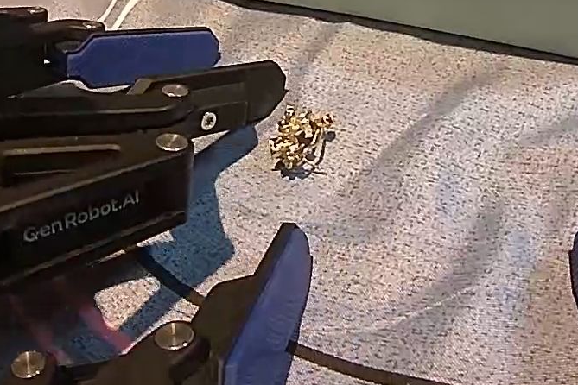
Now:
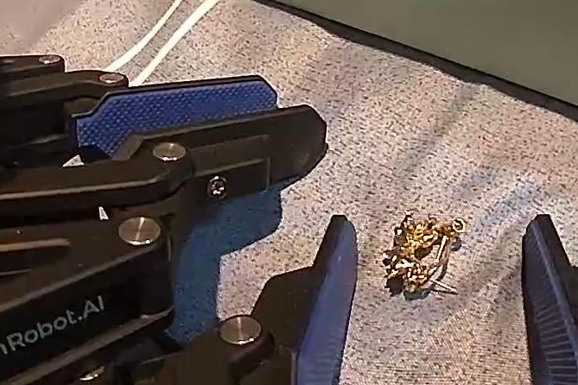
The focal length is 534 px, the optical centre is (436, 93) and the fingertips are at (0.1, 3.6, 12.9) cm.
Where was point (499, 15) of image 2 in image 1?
out of view
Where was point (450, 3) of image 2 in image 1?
out of view
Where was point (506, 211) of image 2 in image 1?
[366, 108]
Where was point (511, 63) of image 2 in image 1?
[368, 3]
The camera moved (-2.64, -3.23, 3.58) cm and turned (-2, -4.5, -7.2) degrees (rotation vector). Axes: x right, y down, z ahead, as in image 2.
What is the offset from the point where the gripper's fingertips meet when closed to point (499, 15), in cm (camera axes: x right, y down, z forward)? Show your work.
In image 1: out of view, so can't triangulate
Estimated depth ≈ 14.0 cm
Right of the camera = (x − centre x) × depth / focal length = (499 − 436) × 14.0 / 534 = 1.7 cm
Down from the camera = (y − centre y) × depth / focal length = (15 − 93) × 14.0 / 534 = -2.0 cm
From the fingertips = (right, down, depth) − fingertips = (1.7, -2.0, 14.0) − (0.1, 3.6, 12.9) = (1.6, -5.6, 1.1) cm
If I closed now, would that point be between the fingertips? no
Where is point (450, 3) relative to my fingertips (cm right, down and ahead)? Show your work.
In image 1: out of view, so can't triangulate
Estimated depth ≈ 14.5 cm
Right of the camera = (x − centre x) × depth / focal length = (450 − 436) × 14.5 / 534 = 0.4 cm
Down from the camera = (y − centre y) × depth / focal length = (3 − 93) × 14.5 / 534 = -2.4 cm
From the fingertips = (right, down, depth) − fingertips = (0.4, -2.4, 14.5) − (0.1, 3.6, 12.9) = (0.3, -6.0, 1.6) cm
If I closed now, would that point be between the fingertips? no
